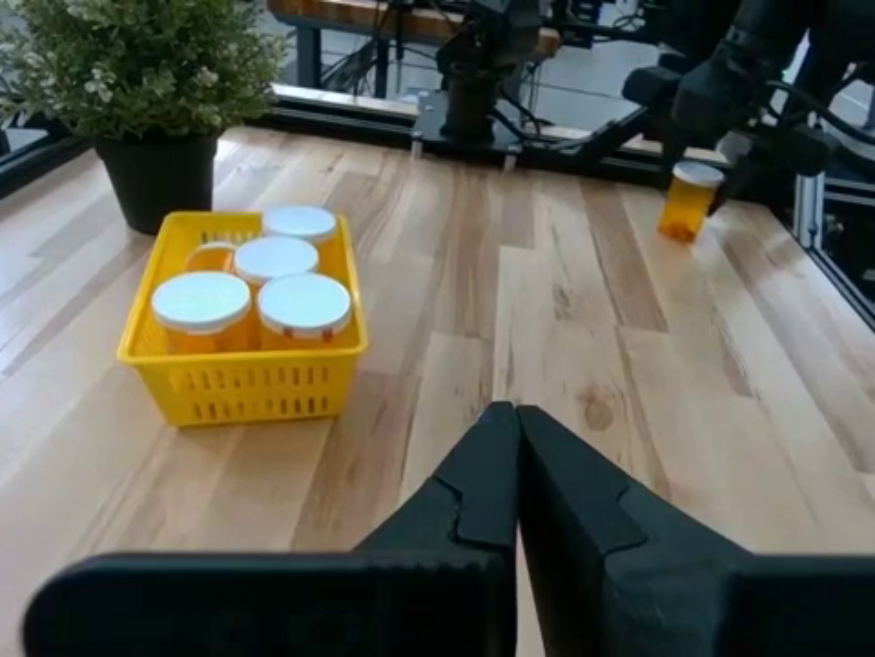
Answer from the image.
**Question:** With an aperture of 10 centimeters, is the gripper wide enough for the white cap at (201, 300)?
A. Yes B. No
**Answer:** A

**Question:** Could you work out how the white cap at (201, 300) must move to reach the yellow basket at (214, 389), in terms of the camera's left/right, up/down and forward/back?
A. right: 0 centimeters; up: 4 centimeters; forward: 0 centimeters B. right: 0 centimeters; down: 4 centimeters; forward: 0 centimeters
**Answer:** B

